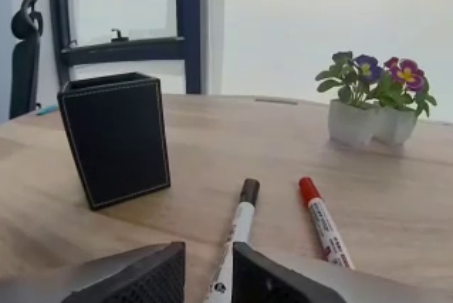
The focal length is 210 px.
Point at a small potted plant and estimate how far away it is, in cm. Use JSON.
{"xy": [352, 77], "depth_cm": 26.6}
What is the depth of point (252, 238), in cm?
16.5
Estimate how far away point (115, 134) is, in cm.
17.9
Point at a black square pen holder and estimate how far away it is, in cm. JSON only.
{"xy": [112, 118], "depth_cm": 17.3}
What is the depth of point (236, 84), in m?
0.976
